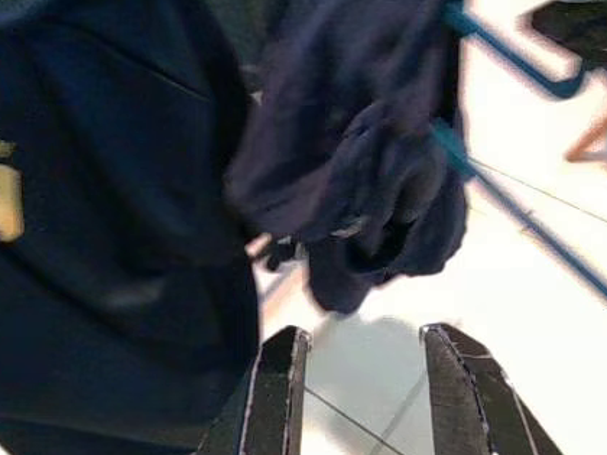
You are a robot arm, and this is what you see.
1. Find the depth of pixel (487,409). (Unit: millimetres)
Depth: 77 mm.
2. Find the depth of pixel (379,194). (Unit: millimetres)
Depth: 394 mm.
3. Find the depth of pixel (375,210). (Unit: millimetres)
Depth: 406 mm.
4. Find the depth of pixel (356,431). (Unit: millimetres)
Depth: 914 mm.
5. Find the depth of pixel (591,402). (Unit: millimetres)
Depth: 876 mm.
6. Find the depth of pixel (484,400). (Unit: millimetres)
Depth: 79 mm.
